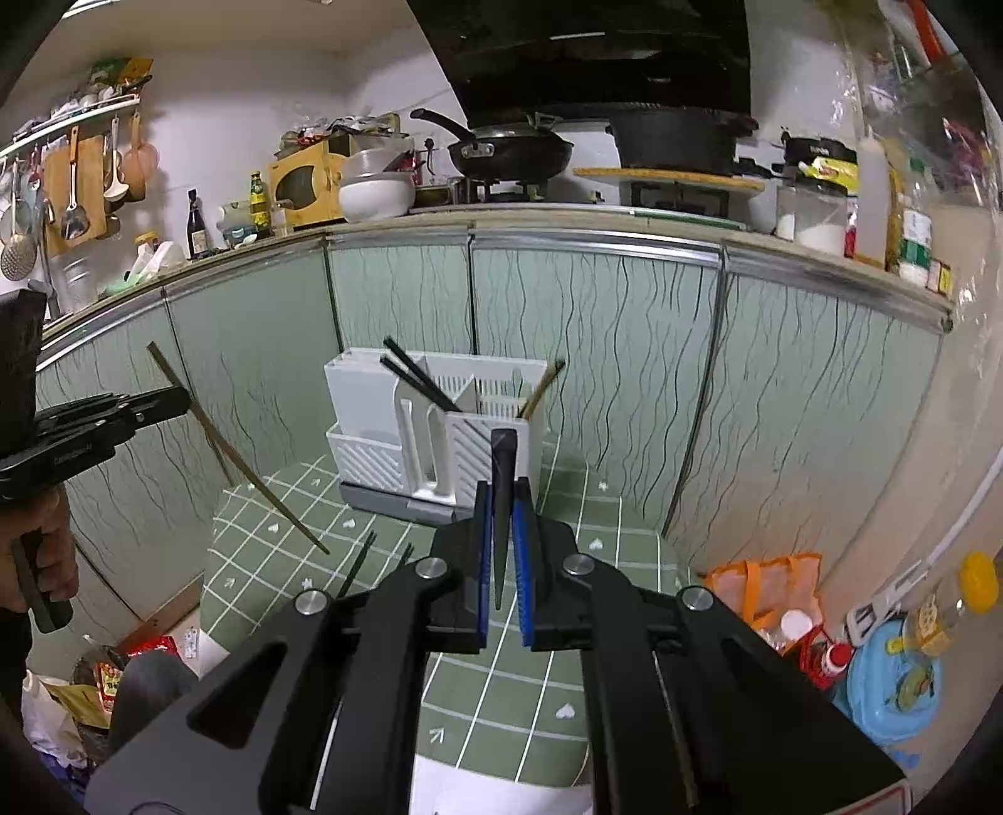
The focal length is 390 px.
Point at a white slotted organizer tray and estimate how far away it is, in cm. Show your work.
Pixel: (392, 442)
Endpoints: (428, 500), (438, 353)
Size in the image = sqrt((438 - 428)**2 + (500 - 353)**2) = 147 px
Actual size ~ 16.6 cm
Depth = focal length * actual size / size in the image = 390 * 16.6 / 147 = 44.0 cm
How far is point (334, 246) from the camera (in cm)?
85.8
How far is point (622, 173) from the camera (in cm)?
63.1
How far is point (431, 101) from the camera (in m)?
1.112
